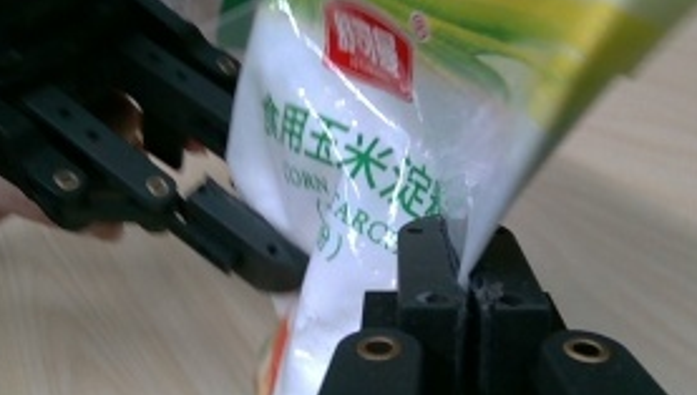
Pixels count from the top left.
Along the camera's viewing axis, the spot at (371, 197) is 4.4 inches out.
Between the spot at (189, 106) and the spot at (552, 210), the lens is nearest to the spot at (189, 106).
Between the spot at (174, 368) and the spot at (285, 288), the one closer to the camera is the spot at (285, 288).
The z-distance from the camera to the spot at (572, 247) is 9.5 inches.
